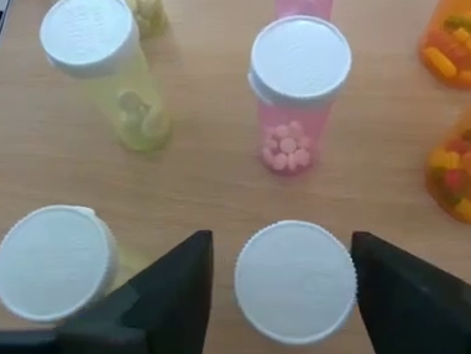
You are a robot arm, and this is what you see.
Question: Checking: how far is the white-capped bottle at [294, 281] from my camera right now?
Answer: Roughly 87 mm.

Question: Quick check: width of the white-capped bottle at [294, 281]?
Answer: Roughly 27 mm.

